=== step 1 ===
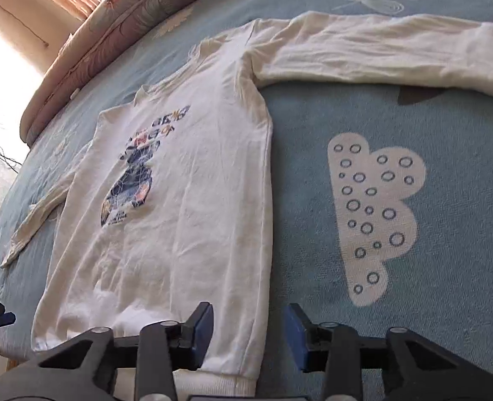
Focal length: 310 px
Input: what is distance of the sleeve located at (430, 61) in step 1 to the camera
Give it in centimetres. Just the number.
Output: 21.6
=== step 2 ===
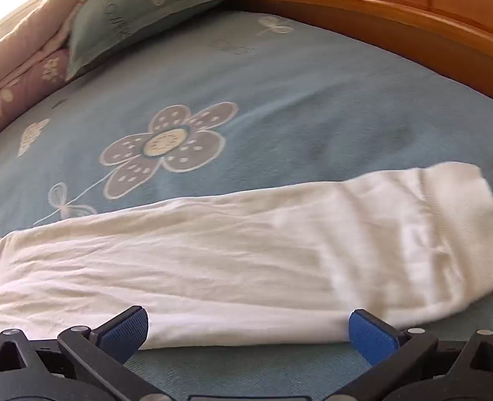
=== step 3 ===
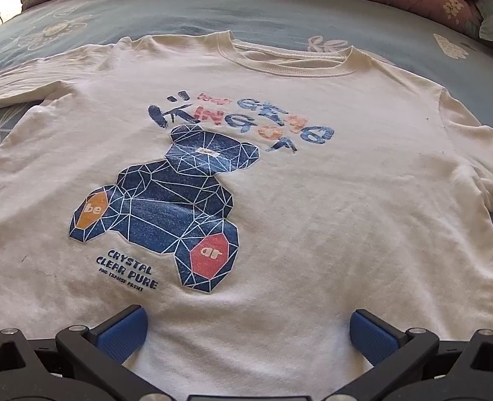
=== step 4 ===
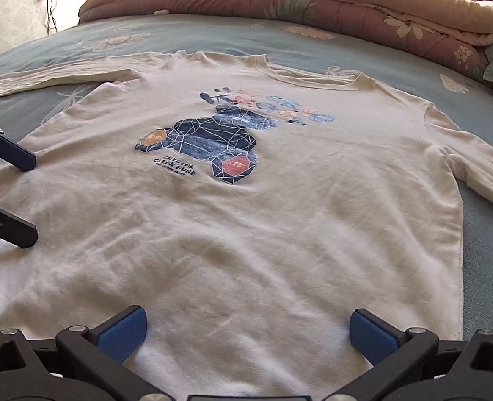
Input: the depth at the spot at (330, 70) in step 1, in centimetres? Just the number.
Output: 28.0
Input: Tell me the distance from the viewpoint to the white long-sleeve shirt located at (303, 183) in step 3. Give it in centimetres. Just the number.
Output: 19.6
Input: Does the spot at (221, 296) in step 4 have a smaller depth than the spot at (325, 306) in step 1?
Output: yes
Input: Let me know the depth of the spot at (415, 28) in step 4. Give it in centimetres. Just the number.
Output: 72.3
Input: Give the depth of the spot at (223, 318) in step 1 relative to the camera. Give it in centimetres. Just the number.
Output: 21.3
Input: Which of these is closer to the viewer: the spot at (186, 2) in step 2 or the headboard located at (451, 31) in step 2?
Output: headboard located at (451, 31) in step 2
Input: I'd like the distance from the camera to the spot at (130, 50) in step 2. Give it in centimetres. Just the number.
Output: 64.5
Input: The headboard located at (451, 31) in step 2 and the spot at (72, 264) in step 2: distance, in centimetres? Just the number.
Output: 42.9
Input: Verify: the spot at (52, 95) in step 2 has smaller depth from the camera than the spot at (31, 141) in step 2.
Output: no
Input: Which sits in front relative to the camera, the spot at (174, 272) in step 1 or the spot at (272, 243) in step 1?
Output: spot at (272, 243) in step 1
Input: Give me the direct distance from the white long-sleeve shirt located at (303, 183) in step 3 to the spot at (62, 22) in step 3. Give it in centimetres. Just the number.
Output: 69.2
